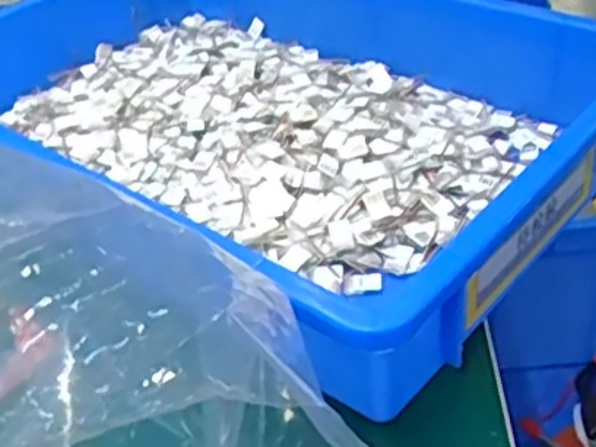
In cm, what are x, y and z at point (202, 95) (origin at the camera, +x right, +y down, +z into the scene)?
(-6.9, -9.3, 59.9)

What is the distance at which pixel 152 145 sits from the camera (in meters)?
0.562

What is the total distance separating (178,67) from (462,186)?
0.266 metres

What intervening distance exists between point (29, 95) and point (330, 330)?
1.316 feet

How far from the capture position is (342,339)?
0.316 metres

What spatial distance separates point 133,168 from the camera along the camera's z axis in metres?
0.541

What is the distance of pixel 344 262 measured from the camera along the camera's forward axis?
17.19 inches

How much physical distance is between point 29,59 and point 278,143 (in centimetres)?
24.0

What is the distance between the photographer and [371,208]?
454mm

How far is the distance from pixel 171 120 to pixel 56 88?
0.108 meters

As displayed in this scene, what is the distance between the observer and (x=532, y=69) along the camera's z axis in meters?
0.544

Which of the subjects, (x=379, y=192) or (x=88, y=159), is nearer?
(x=379, y=192)

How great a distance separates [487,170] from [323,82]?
0.150 m

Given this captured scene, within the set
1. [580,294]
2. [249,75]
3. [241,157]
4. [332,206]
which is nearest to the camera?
[332,206]

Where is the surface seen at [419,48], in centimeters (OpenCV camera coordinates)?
(8.8, -12.6, 58.1)

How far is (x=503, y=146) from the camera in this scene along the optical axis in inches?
20.07

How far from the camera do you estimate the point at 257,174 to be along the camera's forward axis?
19.25 inches

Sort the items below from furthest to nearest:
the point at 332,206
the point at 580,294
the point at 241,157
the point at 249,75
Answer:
the point at 580,294 > the point at 249,75 > the point at 241,157 > the point at 332,206

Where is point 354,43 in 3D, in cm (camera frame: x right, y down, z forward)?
(4.2, -13.5, 60.8)

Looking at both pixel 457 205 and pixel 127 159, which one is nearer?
pixel 457 205

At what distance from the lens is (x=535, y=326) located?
3.284ft

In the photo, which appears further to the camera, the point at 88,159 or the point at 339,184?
the point at 88,159

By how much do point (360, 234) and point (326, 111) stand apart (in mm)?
113
